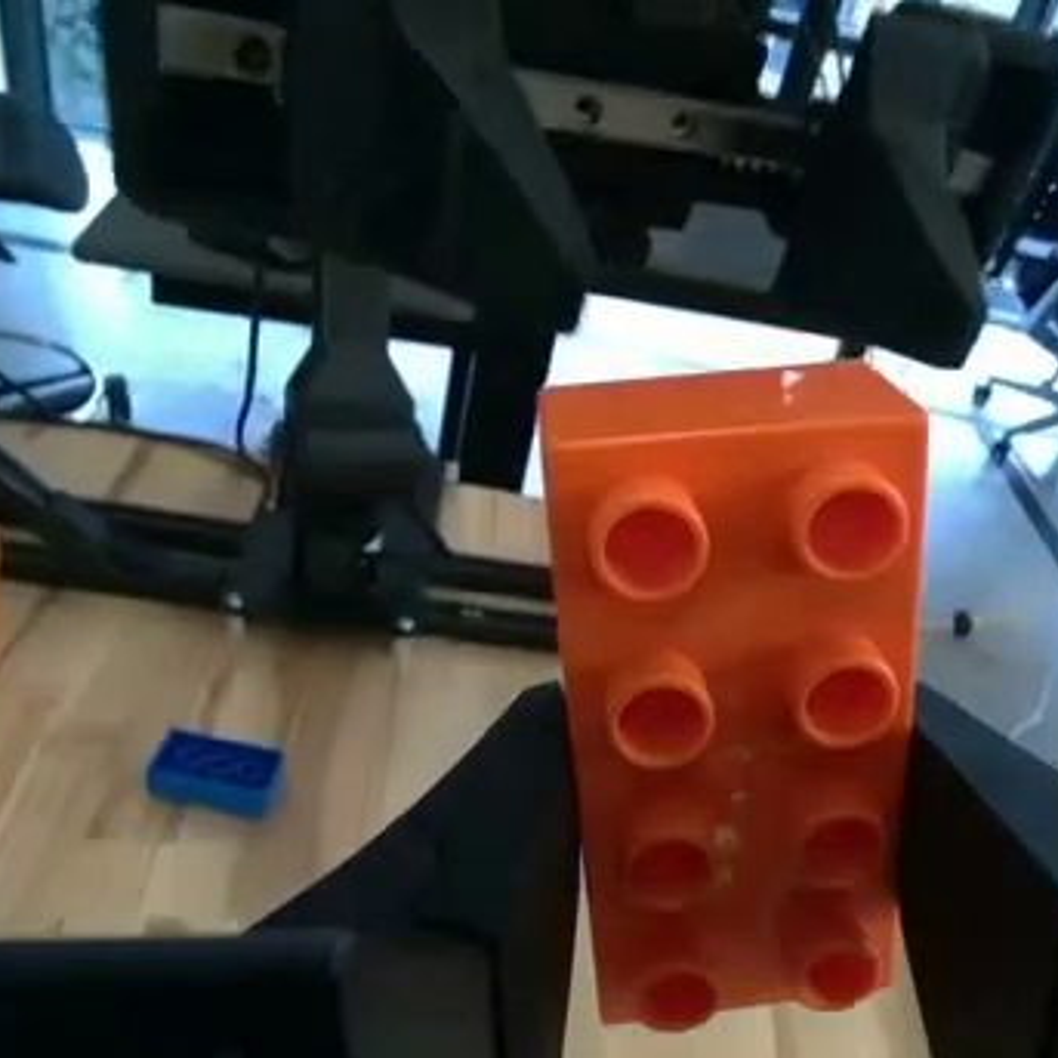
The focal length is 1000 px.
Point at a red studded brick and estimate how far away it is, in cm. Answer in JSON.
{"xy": [738, 717], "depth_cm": 9.0}
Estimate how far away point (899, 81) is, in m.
0.180
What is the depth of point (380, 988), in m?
0.047
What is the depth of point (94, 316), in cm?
240.8
